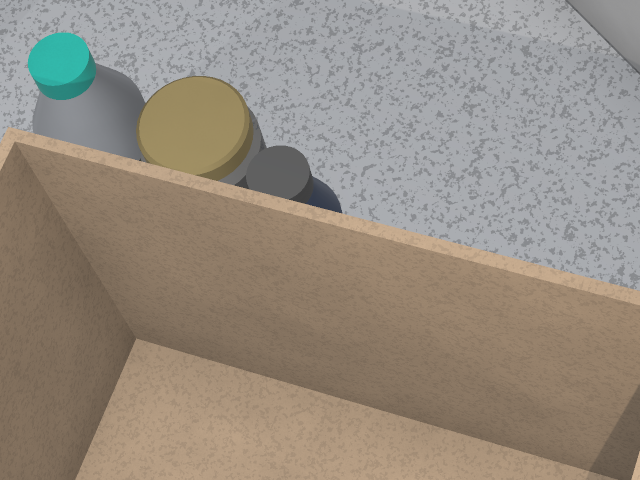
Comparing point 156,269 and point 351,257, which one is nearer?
point 351,257

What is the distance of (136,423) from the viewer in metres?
0.868

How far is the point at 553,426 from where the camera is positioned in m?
0.781

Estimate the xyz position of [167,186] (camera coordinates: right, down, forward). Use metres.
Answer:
(-0.064, -0.022, 0.684)

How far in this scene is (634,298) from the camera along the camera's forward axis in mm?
626

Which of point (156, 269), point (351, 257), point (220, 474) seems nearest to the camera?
point (351, 257)

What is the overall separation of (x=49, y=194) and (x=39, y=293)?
0.165 feet

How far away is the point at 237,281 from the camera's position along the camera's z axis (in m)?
0.756

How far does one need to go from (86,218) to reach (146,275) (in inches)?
2.15

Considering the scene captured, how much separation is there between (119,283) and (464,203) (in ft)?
0.670

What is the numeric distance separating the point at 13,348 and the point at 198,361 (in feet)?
0.498

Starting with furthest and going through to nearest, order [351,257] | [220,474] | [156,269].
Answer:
[220,474] > [156,269] > [351,257]

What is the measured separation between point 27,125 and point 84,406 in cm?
20.3

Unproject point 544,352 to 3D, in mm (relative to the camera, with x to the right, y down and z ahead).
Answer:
(97, 48, 701)

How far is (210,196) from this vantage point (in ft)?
2.223

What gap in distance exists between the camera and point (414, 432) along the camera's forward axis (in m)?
0.844

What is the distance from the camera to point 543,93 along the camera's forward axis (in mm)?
927

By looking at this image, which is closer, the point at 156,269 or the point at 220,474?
the point at 156,269

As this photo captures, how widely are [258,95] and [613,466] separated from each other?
30.7 cm

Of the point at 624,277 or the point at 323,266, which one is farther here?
the point at 624,277

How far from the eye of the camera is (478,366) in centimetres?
74.4

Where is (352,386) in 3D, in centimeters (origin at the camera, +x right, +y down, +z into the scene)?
(1.7, 7.5, 83.4)

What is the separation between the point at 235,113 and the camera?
0.783m
